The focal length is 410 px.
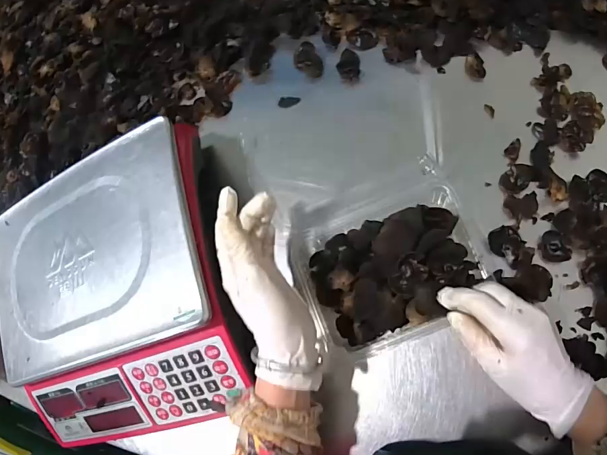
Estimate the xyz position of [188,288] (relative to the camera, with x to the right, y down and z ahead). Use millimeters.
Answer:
(-99, 52, 343)

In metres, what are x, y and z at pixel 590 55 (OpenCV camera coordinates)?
(0.384, -0.245, 0.425)

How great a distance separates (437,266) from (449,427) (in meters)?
0.16

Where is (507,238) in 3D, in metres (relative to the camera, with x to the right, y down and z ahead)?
(0.206, 0.008, 0.380)

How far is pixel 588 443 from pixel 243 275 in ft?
1.01

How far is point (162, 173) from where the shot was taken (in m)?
0.38

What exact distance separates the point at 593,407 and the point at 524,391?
65 millimetres

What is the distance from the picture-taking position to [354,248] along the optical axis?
14.81 inches

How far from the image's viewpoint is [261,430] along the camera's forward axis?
0.30 metres

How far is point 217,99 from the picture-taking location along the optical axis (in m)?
0.51

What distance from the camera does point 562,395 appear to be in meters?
0.24

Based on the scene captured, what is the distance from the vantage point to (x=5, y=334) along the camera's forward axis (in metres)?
0.39

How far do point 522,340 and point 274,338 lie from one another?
0.610ft

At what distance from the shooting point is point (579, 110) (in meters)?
0.40

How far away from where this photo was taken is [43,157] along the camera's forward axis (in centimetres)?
53.4

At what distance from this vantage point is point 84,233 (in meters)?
0.39
